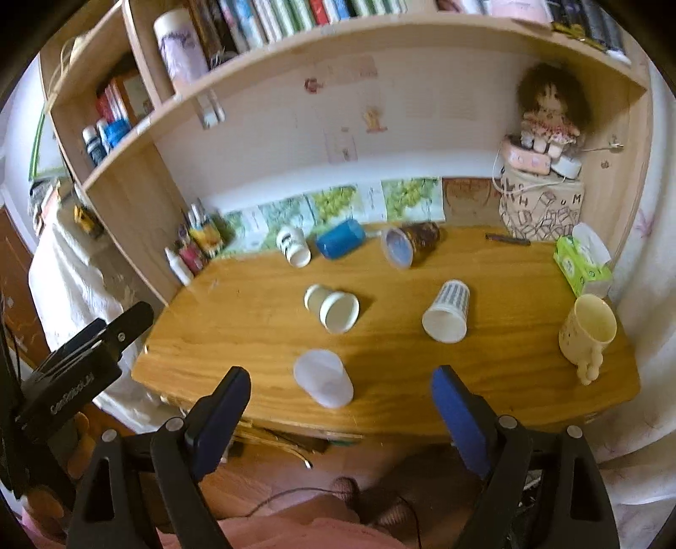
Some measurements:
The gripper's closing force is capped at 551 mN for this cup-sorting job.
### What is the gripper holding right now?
Nothing, it's empty.

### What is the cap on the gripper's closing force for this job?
551 mN

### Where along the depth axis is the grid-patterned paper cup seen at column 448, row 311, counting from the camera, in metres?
0.361 metres.

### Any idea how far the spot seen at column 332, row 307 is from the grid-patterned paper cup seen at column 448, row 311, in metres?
0.186 metres.

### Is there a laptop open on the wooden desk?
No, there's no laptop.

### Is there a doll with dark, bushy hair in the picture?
Yes, a doll with dark, bushy hair sits at the back right of the desk.

